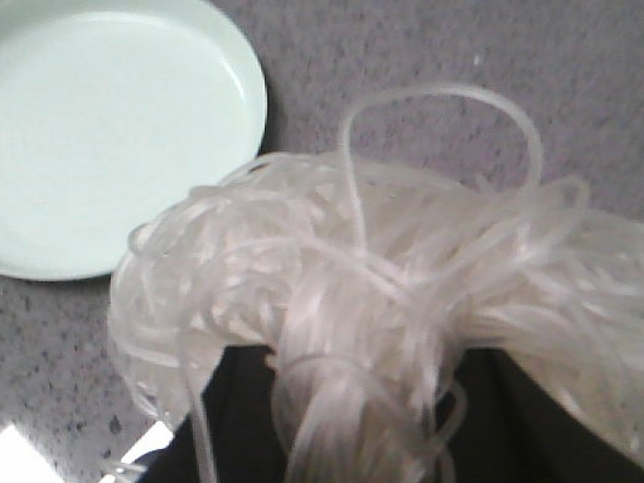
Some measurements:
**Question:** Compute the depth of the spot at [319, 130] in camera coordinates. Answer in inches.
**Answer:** roughly 13.9 inches

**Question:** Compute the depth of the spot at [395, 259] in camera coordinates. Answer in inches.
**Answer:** roughly 4.4 inches

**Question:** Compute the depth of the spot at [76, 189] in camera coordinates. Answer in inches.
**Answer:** roughly 12.9 inches

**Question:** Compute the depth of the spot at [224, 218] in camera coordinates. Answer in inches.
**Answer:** roughly 5.2 inches

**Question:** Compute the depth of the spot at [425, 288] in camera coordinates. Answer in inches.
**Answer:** roughly 4.2 inches

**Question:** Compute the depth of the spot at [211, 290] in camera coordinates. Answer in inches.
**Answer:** roughly 4.9 inches

